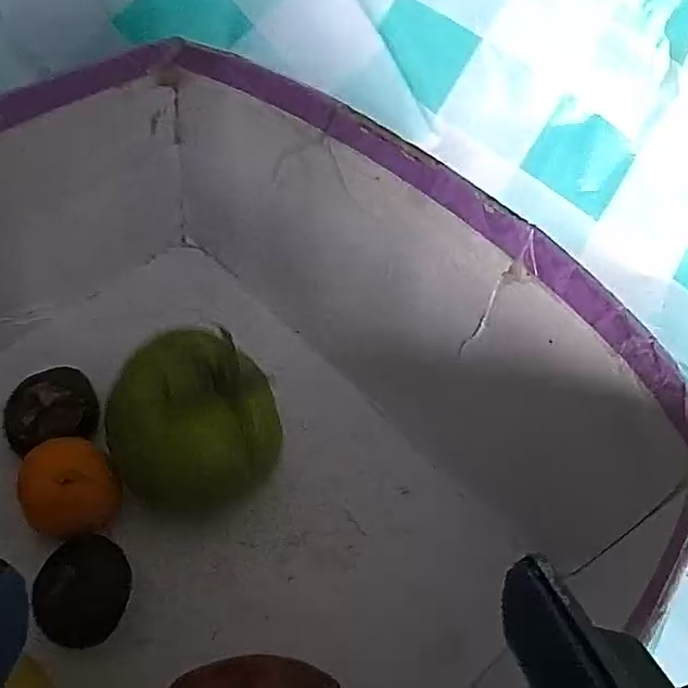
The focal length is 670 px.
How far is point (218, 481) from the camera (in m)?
0.222
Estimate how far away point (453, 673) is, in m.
0.223
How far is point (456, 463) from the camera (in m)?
0.259
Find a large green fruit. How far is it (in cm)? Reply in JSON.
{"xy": [193, 421], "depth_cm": 21.6}
